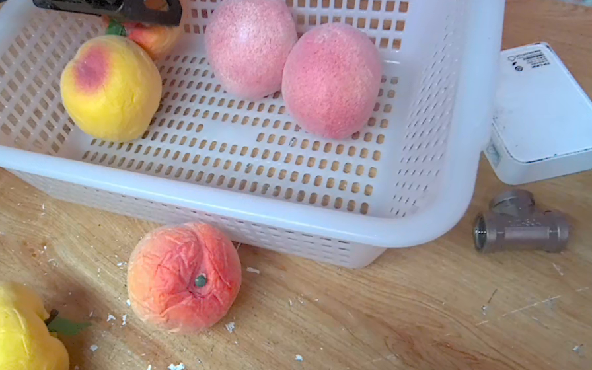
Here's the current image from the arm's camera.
Measure how far the metal tee fitting at column 520, row 224 and the spot at pixel column 430, row 137 are from each other.
(A) 17.0 centimetres
(B) 5.9 centimetres
(C) 12.0 centimetres
(D) 8.4 centimetres
D
Checking: how far is the spot at pixel column 478, row 105 from the spot at pixel column 49, row 297?
(A) 67.5 centimetres
(B) 14.3 centimetres
(C) 6.6 centimetres
(D) 31.1 centimetres
D
How far from the camera would you say the metal tee fitting at column 520, row 224 is?
(A) 15.0 centimetres
(B) 30.6 centimetres
B
How far does the camera sit from the spot at pixel column 49, row 297?
(A) 31.2 centimetres
(B) 17.9 centimetres
(C) 54.1 centimetres
(D) 94.0 centimetres
A
From where this photo was taken, how far away is the spot at pixel column 567, row 361?
(A) 27.7 centimetres
(B) 18.7 centimetres
(C) 12.7 centimetres
(D) 40.9 centimetres
A
